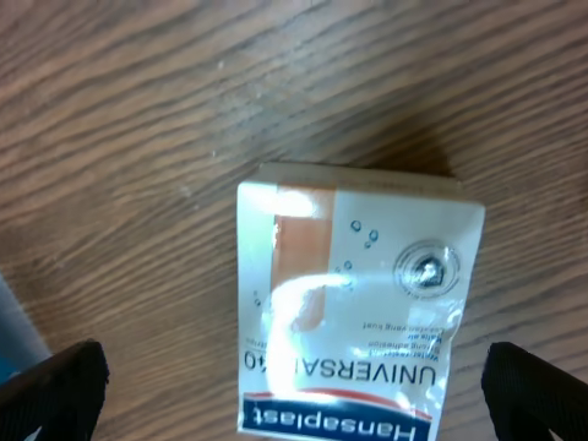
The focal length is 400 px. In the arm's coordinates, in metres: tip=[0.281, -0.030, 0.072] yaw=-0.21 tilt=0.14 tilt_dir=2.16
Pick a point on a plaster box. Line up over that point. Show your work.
Plaster box: pixel (348, 294)
Going straight down, the gripper lands at: (301, 285)
Gap right in the image ≈ 0.016 m
Gap up in the image ≈ -0.002 m
Image right, in the arm's axes = (cos(yaw), sin(yaw)) = (cos(-0.21), sin(-0.21)) = (0.978, -0.208)
Image up, in the arm's axes = (-sin(yaw), cos(yaw)) = (0.208, 0.978)
Move = gap right · image right + gap up · image up = 0.016 · (0.978, -0.208) + (-0.002) · (0.208, 0.978) = (0.015, -0.005) m
Target = tip + move = (0.281, -0.030) + (0.015, -0.005) = (0.296, -0.035) m
Distance to move = √(0.015² + (-0.005)²) = 0.016 m
Lined up to begin with (within 0.02 m)? 0.016 < 0.02, so yes
